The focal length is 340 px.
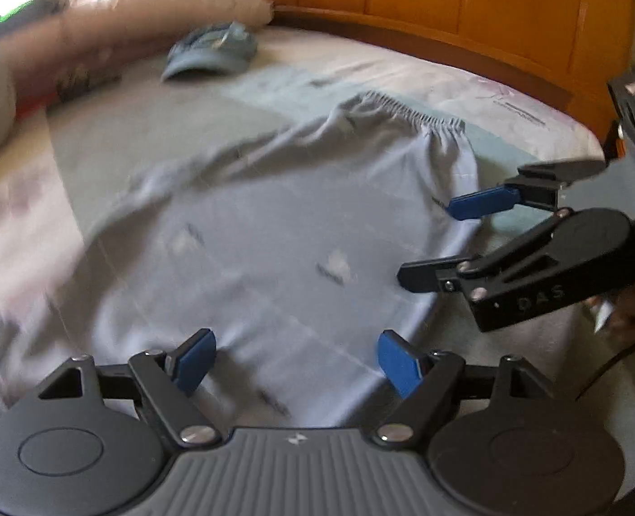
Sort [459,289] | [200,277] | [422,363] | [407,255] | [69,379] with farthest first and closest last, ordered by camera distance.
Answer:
[407,255] → [200,277] → [459,289] → [422,363] → [69,379]

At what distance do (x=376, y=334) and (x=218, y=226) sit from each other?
4.80 inches

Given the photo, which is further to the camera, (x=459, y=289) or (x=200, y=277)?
(x=200, y=277)

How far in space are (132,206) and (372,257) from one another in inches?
6.51

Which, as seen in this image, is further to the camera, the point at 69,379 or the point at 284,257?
the point at 284,257

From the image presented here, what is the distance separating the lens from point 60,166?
0.284m

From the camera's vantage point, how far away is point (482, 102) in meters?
0.443

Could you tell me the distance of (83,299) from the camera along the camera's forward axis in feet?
0.537

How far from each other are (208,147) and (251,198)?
0.105 metres

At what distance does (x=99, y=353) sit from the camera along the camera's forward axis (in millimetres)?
144

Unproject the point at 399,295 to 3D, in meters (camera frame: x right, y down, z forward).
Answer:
(0.046, 0.021, 0.185)

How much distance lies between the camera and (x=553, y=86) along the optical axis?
1.595ft

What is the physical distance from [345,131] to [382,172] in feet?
0.178

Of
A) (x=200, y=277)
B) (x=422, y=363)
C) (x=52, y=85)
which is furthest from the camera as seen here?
(x=52, y=85)

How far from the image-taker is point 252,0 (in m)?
0.717

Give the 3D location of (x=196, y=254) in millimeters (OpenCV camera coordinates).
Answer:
(-73, -2, 196)

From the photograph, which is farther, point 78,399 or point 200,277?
point 200,277

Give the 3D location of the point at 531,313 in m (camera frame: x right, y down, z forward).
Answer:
(0.090, 0.023, 0.119)

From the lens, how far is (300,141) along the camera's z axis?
278mm

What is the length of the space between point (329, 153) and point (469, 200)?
12.6 centimetres

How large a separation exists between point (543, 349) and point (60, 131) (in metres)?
0.581

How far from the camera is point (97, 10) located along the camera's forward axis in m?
0.469

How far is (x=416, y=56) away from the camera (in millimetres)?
663
